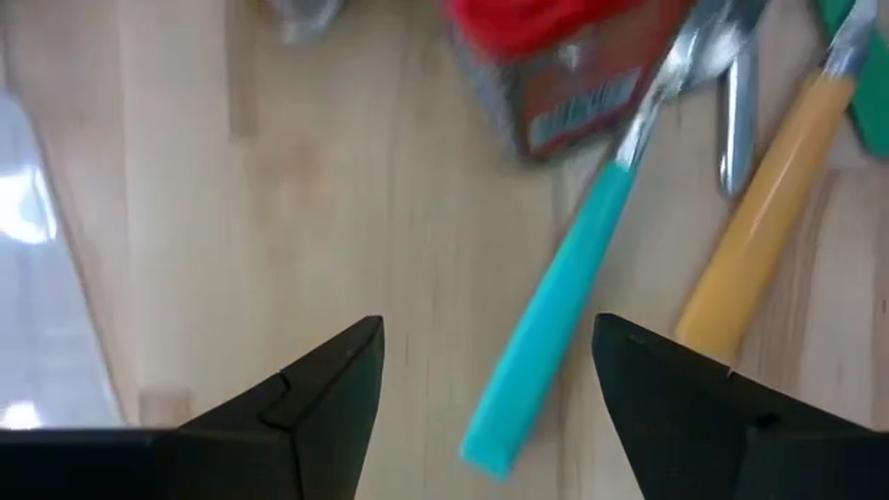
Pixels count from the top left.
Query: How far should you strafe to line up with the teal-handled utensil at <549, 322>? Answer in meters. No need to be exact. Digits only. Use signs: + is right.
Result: 0.02
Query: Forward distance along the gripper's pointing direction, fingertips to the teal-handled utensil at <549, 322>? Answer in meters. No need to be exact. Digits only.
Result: 0.03
